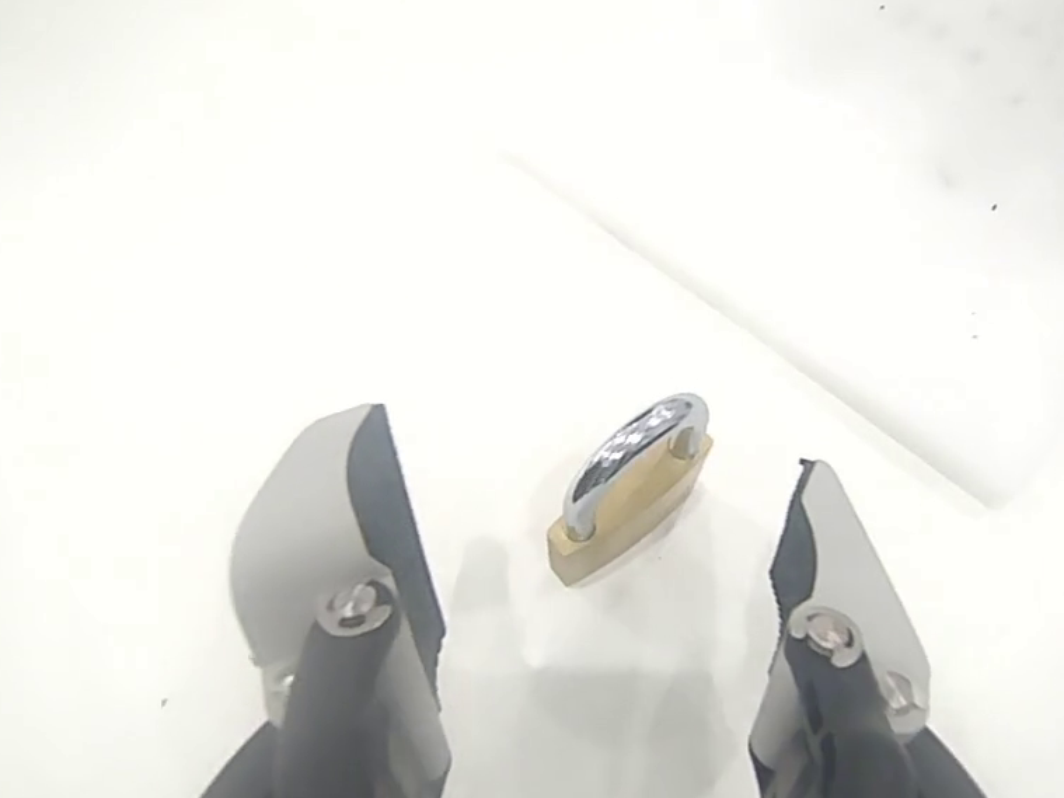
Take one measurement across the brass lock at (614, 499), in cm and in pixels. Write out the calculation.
Actual size ~ 5.0 cm
Opposite edges: (551, 563), (707, 408)
Size in pixels = sqrt((707 - 551)**2 + (563 - 408)**2) = 220 px
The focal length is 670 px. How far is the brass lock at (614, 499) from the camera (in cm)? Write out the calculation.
Depth = focal length * actual size / size in pixels = 670 * 5.0 / 220 = 15.2 cm
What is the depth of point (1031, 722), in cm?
16.5
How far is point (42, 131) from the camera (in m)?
0.234
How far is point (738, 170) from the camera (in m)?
0.228
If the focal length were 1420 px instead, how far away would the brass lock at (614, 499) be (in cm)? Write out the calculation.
Depth = focal length * actual size / size in pixels = 1420 * 5.0 / 220 = 32.3 cm
